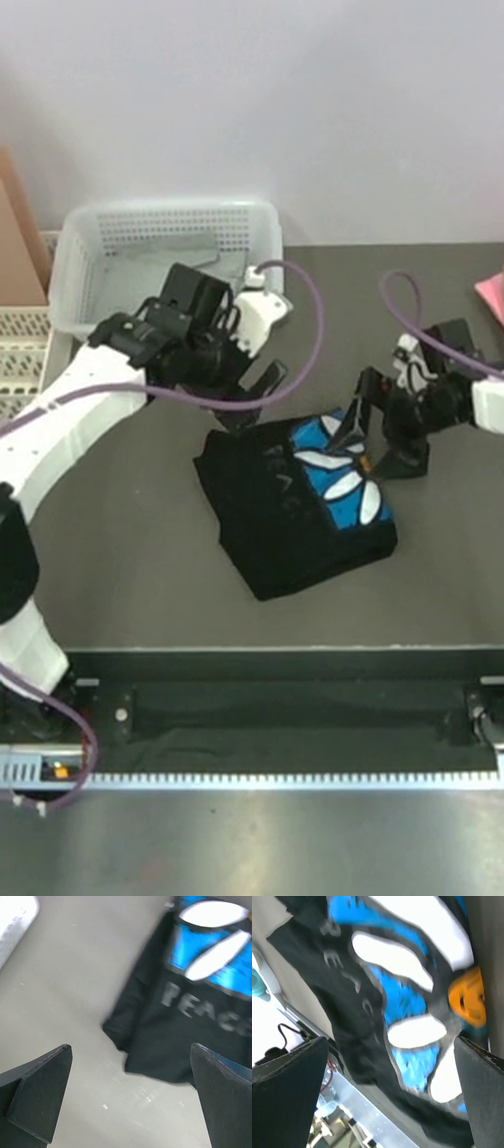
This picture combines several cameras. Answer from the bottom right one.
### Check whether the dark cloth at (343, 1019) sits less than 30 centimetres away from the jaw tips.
yes

